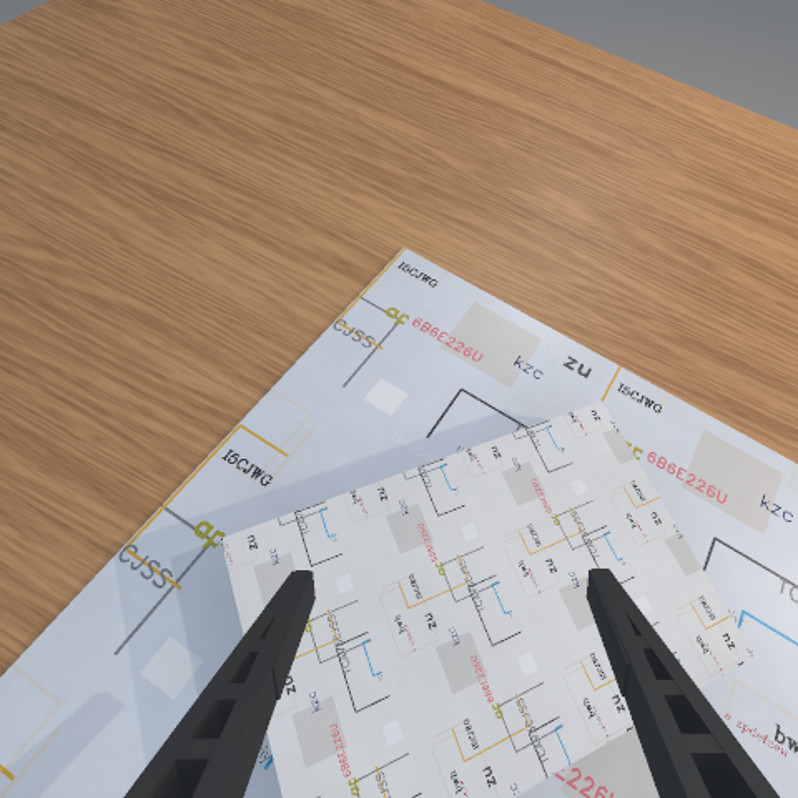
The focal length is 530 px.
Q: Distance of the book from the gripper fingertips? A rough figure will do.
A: 12 centimeters.
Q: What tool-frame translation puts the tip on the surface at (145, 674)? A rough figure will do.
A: Left: 13 centimeters, down: 10 centimeters, forward: 8 centimeters.
